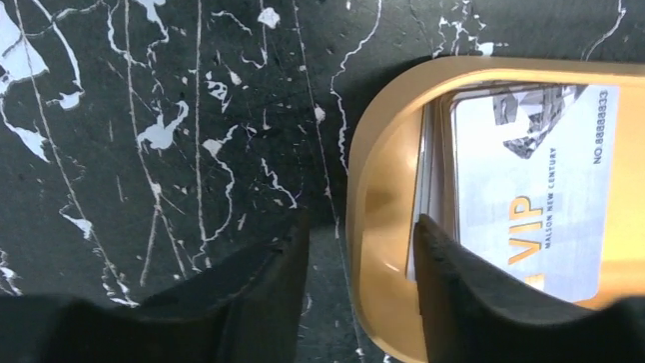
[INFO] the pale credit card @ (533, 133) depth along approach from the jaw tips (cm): 1.3
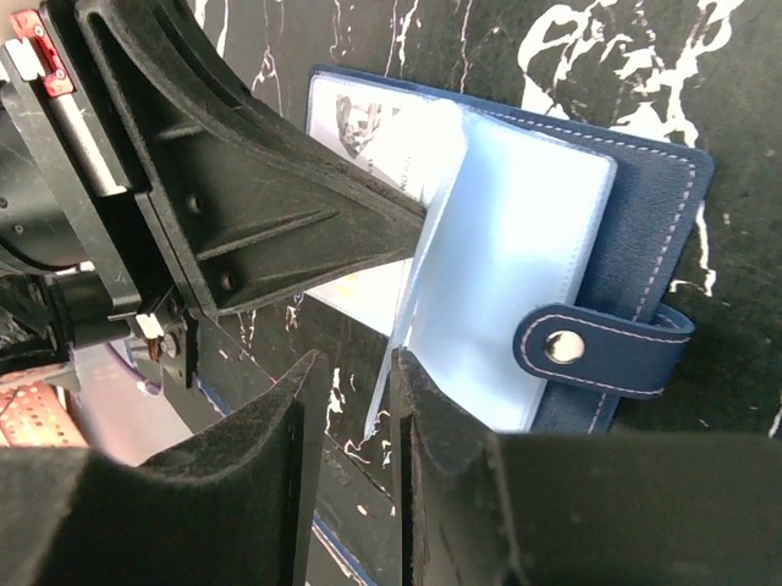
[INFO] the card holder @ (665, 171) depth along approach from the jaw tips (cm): 2.9
